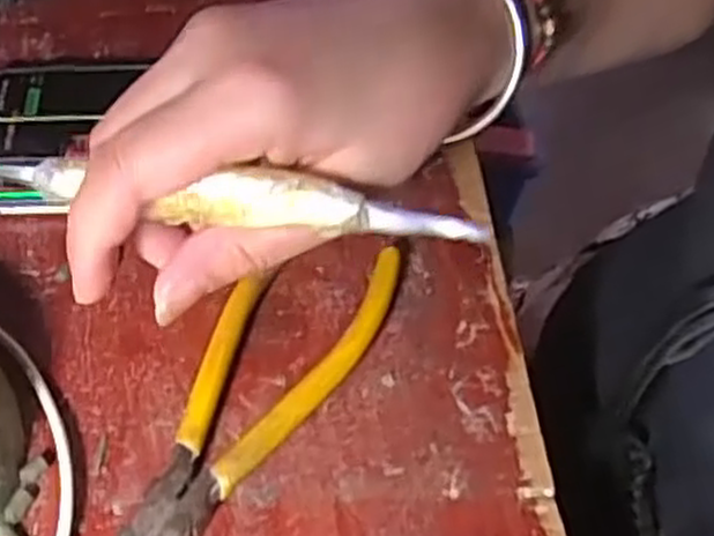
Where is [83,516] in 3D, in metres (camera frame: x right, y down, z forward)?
(-0.085, 0.077, 0.278)

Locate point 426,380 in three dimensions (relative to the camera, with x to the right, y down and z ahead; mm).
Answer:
(22, 37, 317)

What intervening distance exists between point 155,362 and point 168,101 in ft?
0.34

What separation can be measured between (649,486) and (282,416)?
136 millimetres

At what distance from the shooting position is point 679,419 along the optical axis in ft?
1.00

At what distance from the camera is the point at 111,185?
0.24 meters

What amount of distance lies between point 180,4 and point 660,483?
0.967 ft

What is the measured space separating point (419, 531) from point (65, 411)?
4.74 inches

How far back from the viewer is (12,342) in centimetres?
30.5

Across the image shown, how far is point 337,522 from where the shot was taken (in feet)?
0.94

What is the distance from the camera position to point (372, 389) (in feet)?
1.03

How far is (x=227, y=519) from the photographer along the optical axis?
28.3 cm

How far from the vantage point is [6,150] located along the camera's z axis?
0.35 metres

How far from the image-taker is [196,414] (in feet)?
0.96

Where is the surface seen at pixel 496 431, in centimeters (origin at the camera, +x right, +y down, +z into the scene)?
(4.3, 5.2, 30.8)

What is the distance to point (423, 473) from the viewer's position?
29.9 cm
